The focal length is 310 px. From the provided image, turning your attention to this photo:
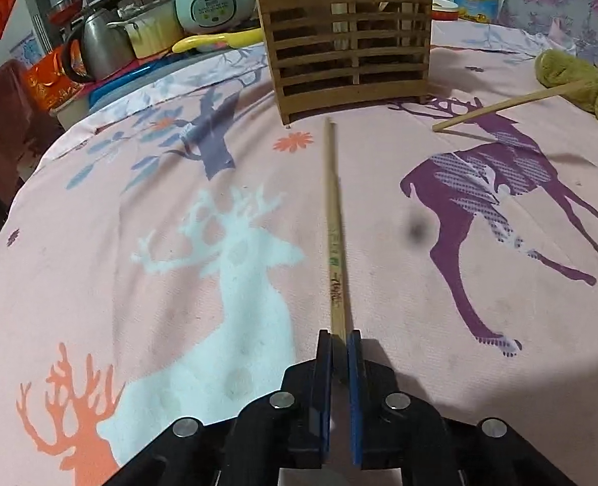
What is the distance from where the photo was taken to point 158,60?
0.651 m

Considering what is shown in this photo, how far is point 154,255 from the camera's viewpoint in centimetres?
17.4

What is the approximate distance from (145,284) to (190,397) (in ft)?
0.239

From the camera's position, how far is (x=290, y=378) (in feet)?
0.302

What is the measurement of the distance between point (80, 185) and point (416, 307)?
1.061ft

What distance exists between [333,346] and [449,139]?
183 millimetres

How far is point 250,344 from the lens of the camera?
0.130 metres

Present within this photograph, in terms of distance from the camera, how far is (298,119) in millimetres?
255

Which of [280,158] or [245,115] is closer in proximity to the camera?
[280,158]

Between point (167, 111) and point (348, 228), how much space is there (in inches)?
11.47

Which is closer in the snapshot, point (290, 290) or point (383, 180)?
point (290, 290)

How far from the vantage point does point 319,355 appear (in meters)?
0.103

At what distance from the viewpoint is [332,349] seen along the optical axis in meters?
0.110

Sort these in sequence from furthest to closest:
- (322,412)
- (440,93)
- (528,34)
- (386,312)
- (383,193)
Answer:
(528,34) → (440,93) → (383,193) → (386,312) → (322,412)

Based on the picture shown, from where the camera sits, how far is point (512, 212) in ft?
0.507

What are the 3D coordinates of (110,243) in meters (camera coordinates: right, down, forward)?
(-0.133, -0.002, 0.189)

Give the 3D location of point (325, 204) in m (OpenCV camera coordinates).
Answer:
(0.015, -0.022, 0.178)

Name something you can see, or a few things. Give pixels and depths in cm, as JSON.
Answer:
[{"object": "pink deer-print cloth", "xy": [565, 373], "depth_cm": 9.1}, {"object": "slatted brown wooden utensil holder", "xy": [346, 52], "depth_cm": 22.0}, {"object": "long pale wooden chopstick", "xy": [334, 232], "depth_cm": 16.3}]
